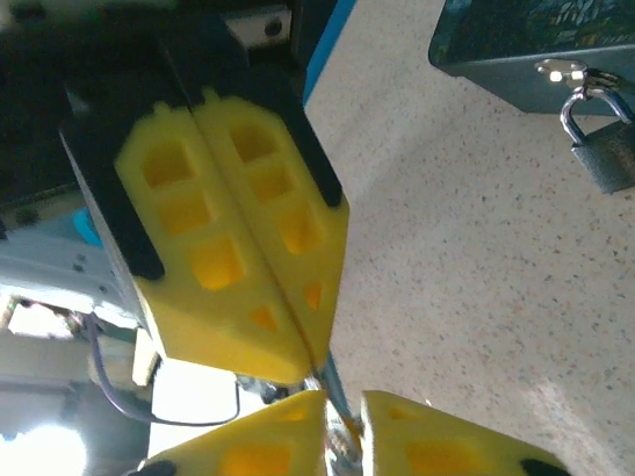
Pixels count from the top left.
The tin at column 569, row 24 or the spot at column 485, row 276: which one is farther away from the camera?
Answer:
The spot at column 485, row 276
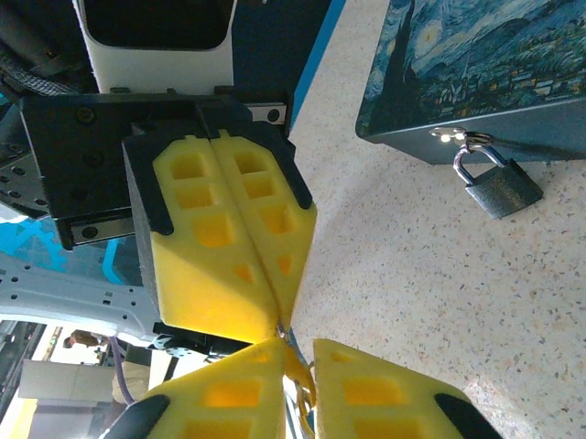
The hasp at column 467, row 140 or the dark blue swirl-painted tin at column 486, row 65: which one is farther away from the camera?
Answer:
The hasp
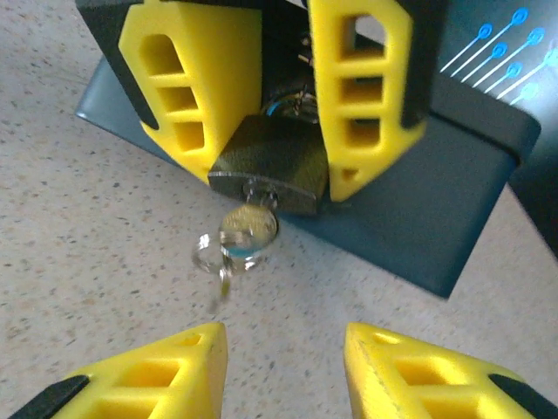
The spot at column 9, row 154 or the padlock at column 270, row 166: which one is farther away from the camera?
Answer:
The spot at column 9, row 154
